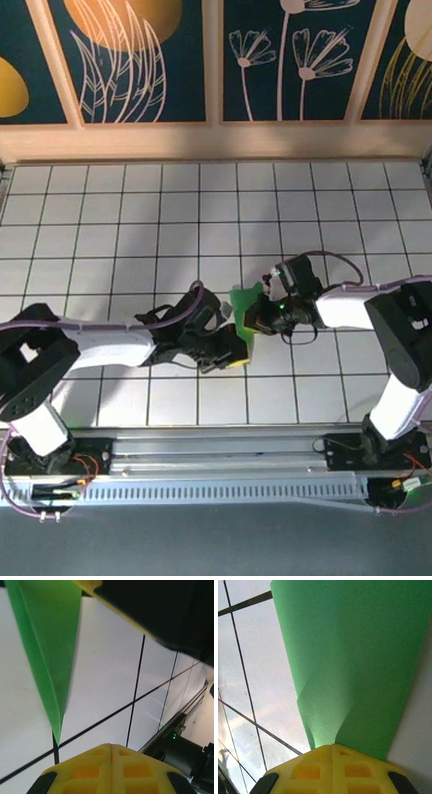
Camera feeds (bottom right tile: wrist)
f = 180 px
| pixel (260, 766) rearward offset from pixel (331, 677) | 117 mm |
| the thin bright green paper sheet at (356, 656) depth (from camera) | 65 mm |
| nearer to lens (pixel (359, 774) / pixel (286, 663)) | pixel (359, 774) |
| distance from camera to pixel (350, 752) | 79 mm |
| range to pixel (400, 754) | 66 mm |
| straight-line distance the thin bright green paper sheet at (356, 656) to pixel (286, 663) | 50 mm |
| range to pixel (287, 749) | 133 mm |
